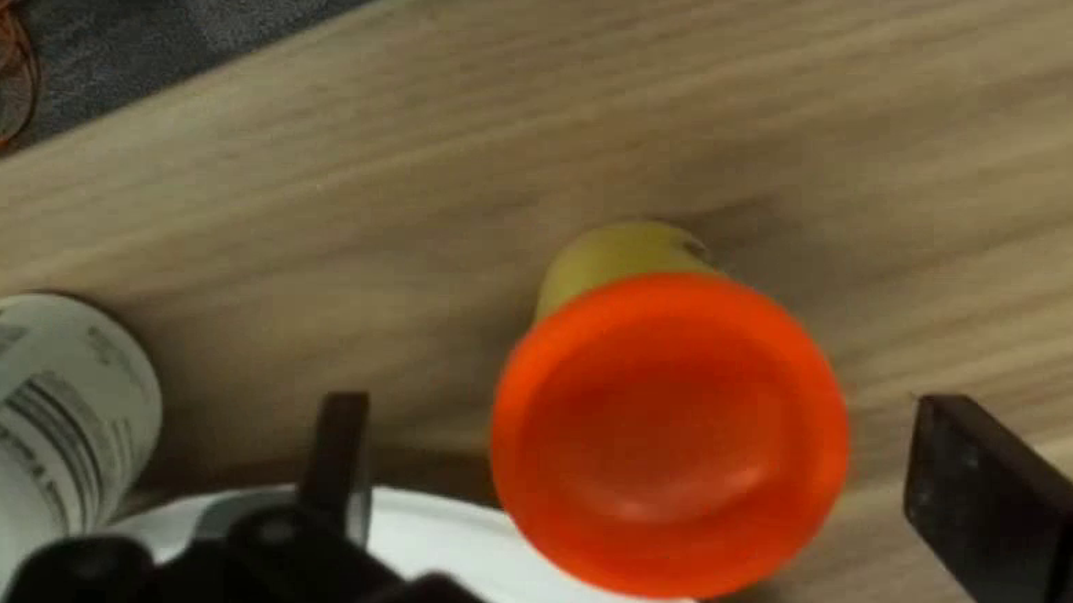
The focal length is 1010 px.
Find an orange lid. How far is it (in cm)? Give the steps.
Pixel: (672, 409)
Opposite edges: (492, 435), (846, 435)
Apparent size = 846 − 492 = 354 px
True size ≈ 5.0 cm
Depth = focal length × true size / apparent size = 1010 × 5.0 / 354 = 14.3 cm
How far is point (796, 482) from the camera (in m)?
0.147
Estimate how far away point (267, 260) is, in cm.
20.0
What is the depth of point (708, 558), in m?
0.153
